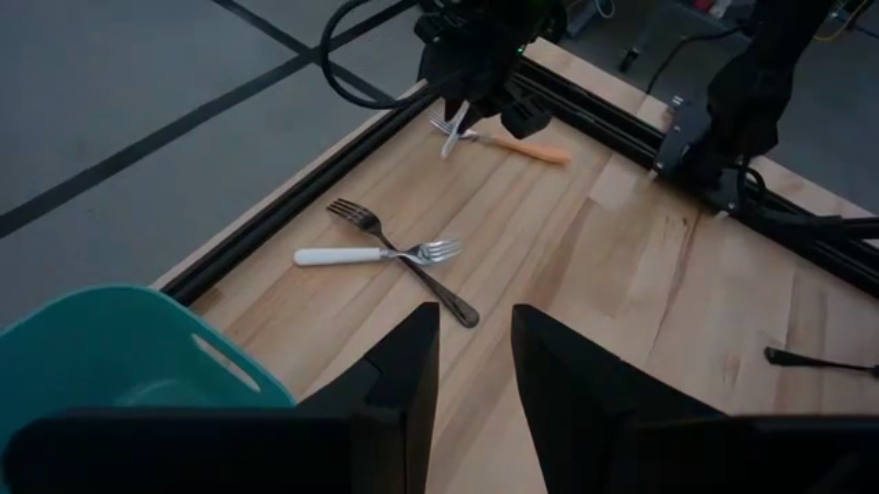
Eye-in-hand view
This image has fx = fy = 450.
1. how far forward along the tool axis is the cream-handled fork at (360, 257) relative to the finger tips
[inches] Format: JSON
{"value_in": 12.7}
2. Would the gripper have to move left or right to meet the black fork at (411, 268)? Format: JSON
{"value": "left"}
3. You're trying to reach the cream-handled fork at (360, 257). Move left or right? Format: JSON
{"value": "left"}
4. How far away along the pointing direction is the black fork at (411, 268) from the gripper fingertips? [inches] Format: JSON
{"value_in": 12.9}
